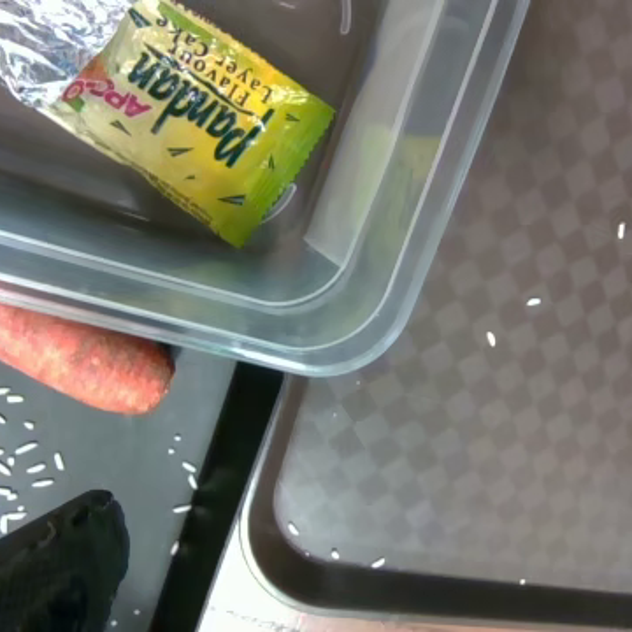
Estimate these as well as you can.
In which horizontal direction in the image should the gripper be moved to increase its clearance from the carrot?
right
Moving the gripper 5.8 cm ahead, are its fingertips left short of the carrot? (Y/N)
Y
